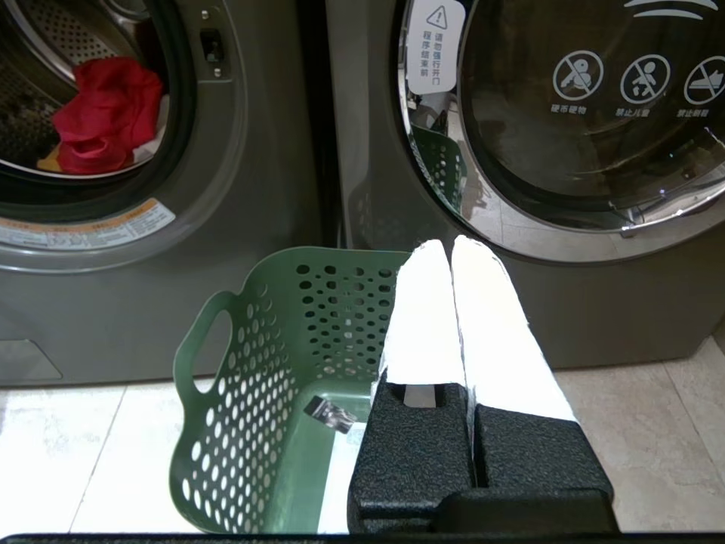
Operator: The point at 482,197 is it farther from camera than the laundry basket at 278,363? Write 1 for yes and 0 for no.
Robot: 0
Operator: From the camera, how far is the point at 613,54? Give it in mm. Just the number.
Robot: 489
Operator: Compute the depth of the point at 522,128 in camera coordinates. Give it in mm. Just the number.
Robot: 554
Operator: Is the gap between the camera and the point at 367,165 smaller than 1000 mm? Write 1 for yes and 0 for no.
Robot: 1
Operator: Is it the case that the point at 653,219 is closer to the camera than the point at 110,406? Write 1 for yes and 0 for no.
Robot: 1
